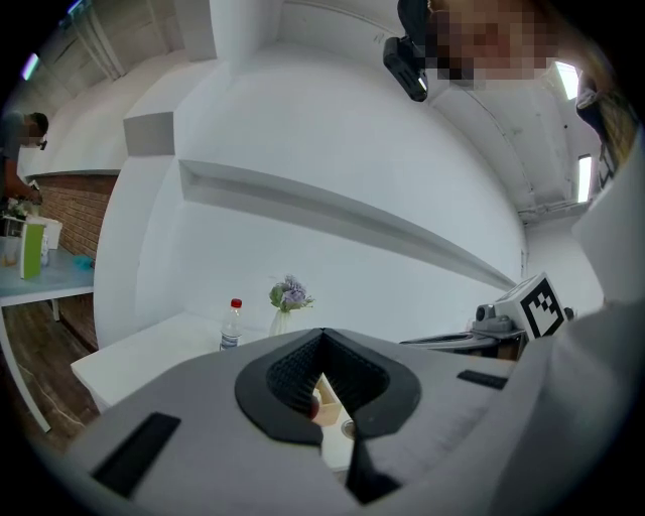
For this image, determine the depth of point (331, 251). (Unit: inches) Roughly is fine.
31 inches.

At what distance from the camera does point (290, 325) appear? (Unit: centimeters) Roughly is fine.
That's 45 centimeters.

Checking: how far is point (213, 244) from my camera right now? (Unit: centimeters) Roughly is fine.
It's 65 centimeters away.

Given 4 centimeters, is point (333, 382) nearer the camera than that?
Nope.

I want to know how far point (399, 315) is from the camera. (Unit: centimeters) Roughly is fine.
Roughly 89 centimeters from the viewpoint.

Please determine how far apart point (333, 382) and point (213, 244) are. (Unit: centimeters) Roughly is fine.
About 80 centimeters.

